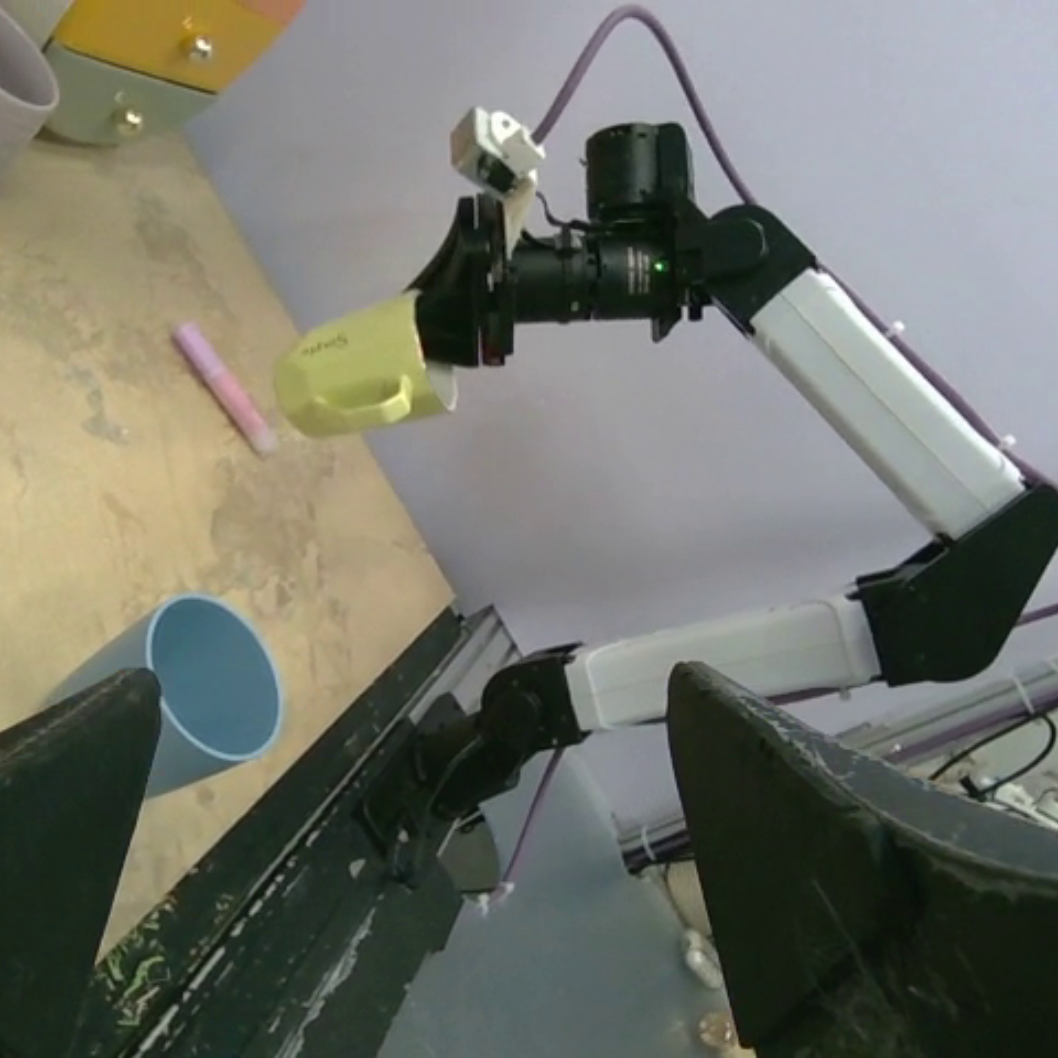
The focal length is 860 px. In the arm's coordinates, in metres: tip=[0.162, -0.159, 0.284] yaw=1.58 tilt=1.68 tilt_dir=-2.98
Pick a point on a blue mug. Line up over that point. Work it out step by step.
Blue mug: pixel (195, 695)
Going straight down, the gripper lands: left of the picture
Gap right in the picture ≈ 0.094 m
Gap up in the picture ≈ 0.183 m
Picture right, in the arm's axes = (cos(yaw), sin(yaw)) = (cos(1.58), sin(1.58)) = (-0.009, 1.000)
Picture up, in the arm's axes = (-sin(yaw), cos(yaw)) = (-1.000, -0.009)
Move = gap right × picture right + gap up × picture up = 0.094 × (-0.009, 1.000) + 0.183 × (-1.000, -0.009) = (-0.184, 0.092) m
Goal = tip + move = (0.162, -0.159) + (-0.184, 0.092) = (-0.022, -0.067) m
Distance to move = √((-0.184)² + 0.092²) = 0.206 m
Lined up before moving (within 0.02 m)? 0.206 ≥ 0.02, so no
